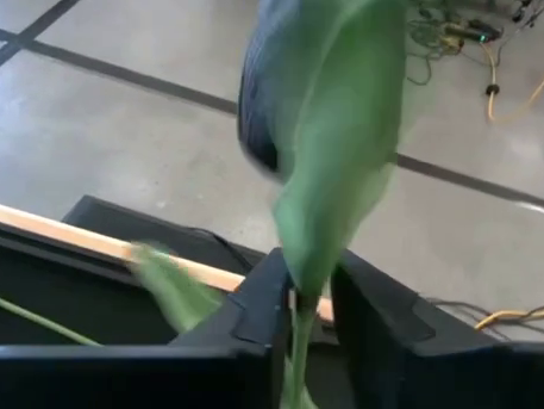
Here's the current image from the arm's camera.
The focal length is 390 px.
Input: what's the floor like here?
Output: it's a smooth grey floor with dark lines running across it.
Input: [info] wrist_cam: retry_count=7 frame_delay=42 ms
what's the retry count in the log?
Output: the retry count is 7.
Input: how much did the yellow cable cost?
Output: can't tell from the photo
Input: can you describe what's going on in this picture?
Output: a black gripper is holding something green and leafy, which is blurry and fills much of the middle of the view. behind it there's a dark blue shape, a grey floor and some cables. a light wooden strip runs along a black surface at the lower left.
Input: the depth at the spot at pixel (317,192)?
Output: About 8.4 cm.
